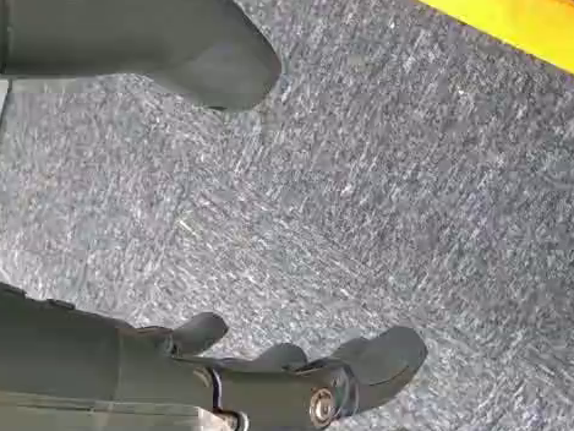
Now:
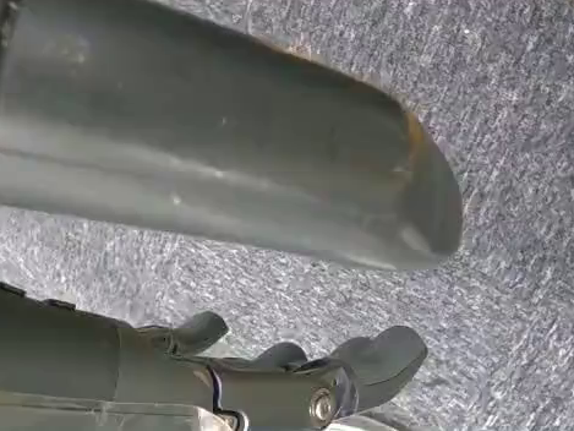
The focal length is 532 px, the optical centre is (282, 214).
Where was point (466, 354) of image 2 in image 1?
[432, 406]
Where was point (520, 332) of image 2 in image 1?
[487, 391]
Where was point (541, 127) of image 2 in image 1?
[524, 193]
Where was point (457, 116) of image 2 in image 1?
[444, 172]
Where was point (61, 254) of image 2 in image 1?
[41, 260]
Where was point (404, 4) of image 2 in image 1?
[403, 59]
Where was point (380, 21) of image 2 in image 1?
[378, 72]
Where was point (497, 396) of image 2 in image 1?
out of view
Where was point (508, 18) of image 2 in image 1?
[501, 85]
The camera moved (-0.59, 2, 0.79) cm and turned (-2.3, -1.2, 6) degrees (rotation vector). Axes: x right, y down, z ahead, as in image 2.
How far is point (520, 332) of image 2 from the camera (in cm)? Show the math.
Match in image 1: (487, 391)
Lens distortion: small
Without the rotation = (487, 391) rotated by (2.3, 1.2, -6) degrees = (514, 346)
Shift in y = 346 - 332 = 14 px
Pixels from centre = 346 - 214 = 132 px
Depth = (focal length * move down - pixels from centre * move ahead) / shift = (532 * 2 - 132 * 0.79) / 14 = (1064 - 104.28) / 14 = 959.72 / 14 = 68.6 cm
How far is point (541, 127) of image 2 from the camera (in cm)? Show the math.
Match in image 1: (524, 193)
Lens distortion: small
Without the rotation = (524, 193) rotated by (2.3, 1.2, -6) degrees = (534, 145)
Shift in y = 145 - 127 = 18 px
Pixels from centre = 145 - 214 = -69 px
Depth = (focal length * move down - pixels from centre * move ahead) / shift = (532 * 2 - (-69) * 0.79) / 18 = (1064 - (-54.51)) / 18 = 1118.51 / 18 = 62.1 cm
